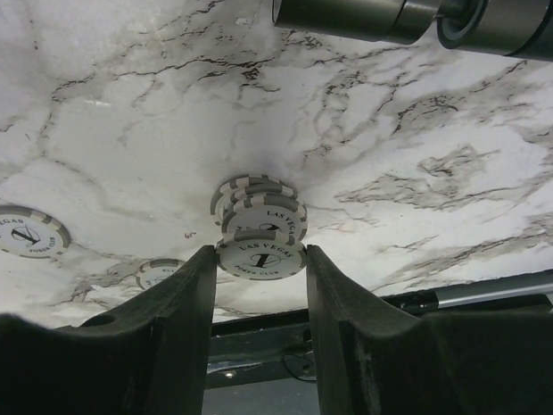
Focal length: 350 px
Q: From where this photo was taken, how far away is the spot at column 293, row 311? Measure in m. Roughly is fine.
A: 0.27 meters or so.
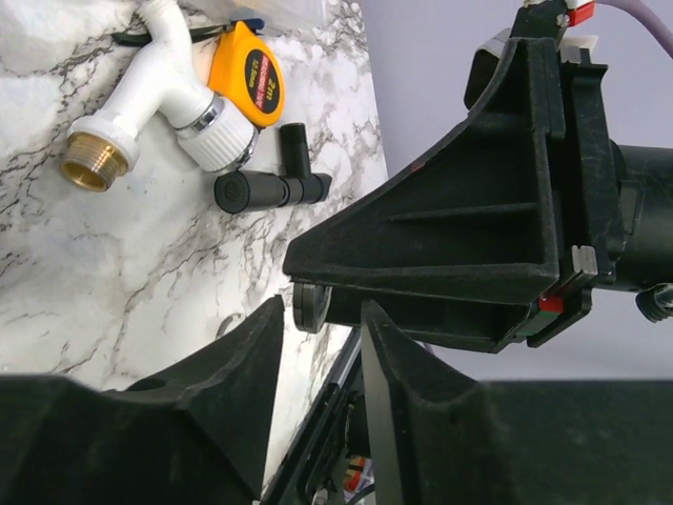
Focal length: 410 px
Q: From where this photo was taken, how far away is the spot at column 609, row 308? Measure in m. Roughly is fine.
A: 0.59 meters or so.
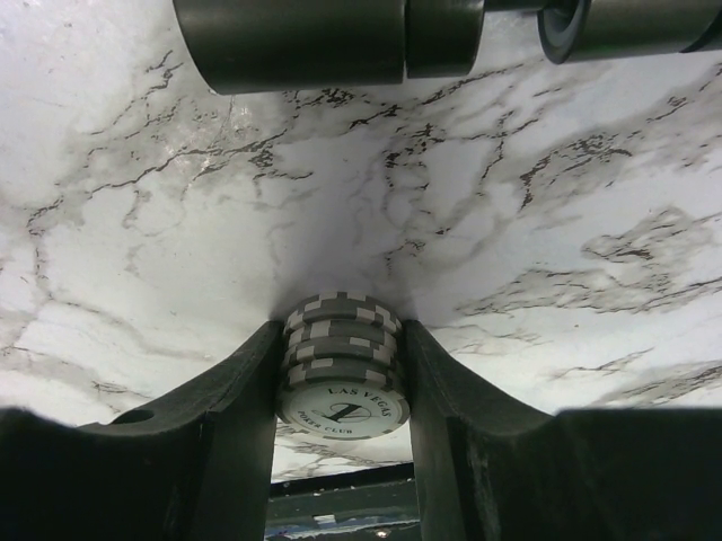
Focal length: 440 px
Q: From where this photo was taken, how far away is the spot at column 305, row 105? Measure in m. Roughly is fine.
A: 0.09 meters or so.
